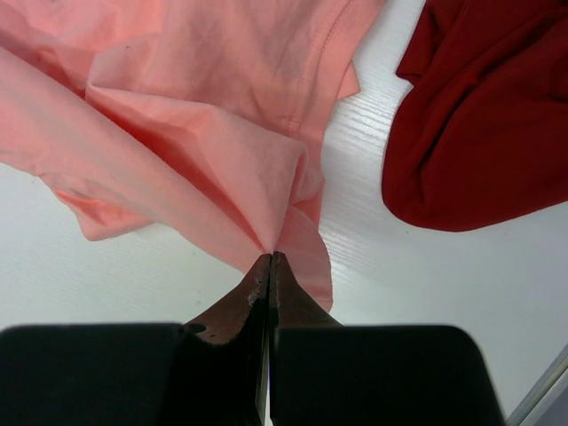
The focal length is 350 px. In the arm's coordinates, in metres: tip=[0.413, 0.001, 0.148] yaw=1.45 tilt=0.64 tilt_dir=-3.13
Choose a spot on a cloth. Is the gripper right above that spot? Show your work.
Cloth: at (476, 159)
Where the gripper would land: (278, 247)
Offset right in the picture: about 0.119 m
Offset up in the picture: about 0.035 m
Picture right, in the arm's axes = (cos(yaw), sin(yaw)) = (cos(1.45), sin(1.45)) = (0.121, 0.993)
Picture up, in the arm's axes = (-sin(yaw), cos(yaw)) = (-0.993, 0.121)
Move = offset right * picture right + offset up * picture up = 0.119 * (0.121, 0.993) + 0.035 * (-0.993, 0.121) = (-0.020, 0.122) m
Goal = tip + move = (0.413, 0.001) + (-0.020, 0.122) = (0.393, 0.123) m
Distance to move = sqrt((-0.020)^2 + 0.122^2) = 0.124 m
Lined up (within 0.02 m)? 0.124 >= 0.02, so no
